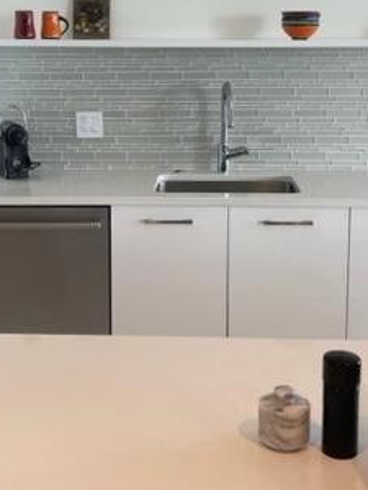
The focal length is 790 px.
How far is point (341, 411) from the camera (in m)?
1.125
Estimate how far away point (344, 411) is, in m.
1.125
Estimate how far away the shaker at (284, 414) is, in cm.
116.5
